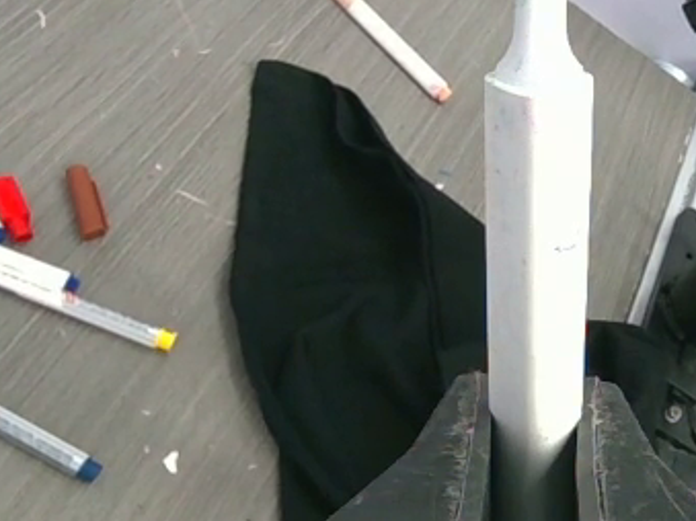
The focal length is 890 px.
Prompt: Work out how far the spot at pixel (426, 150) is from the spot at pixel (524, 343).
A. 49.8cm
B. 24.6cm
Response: A.

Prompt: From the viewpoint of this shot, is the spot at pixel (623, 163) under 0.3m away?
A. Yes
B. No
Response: B.

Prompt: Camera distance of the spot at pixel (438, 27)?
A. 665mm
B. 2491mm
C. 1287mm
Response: A.

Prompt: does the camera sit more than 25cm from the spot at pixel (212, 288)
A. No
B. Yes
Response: B.

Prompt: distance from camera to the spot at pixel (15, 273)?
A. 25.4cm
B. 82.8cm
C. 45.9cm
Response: C.

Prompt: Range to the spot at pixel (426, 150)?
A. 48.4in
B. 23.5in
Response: B.

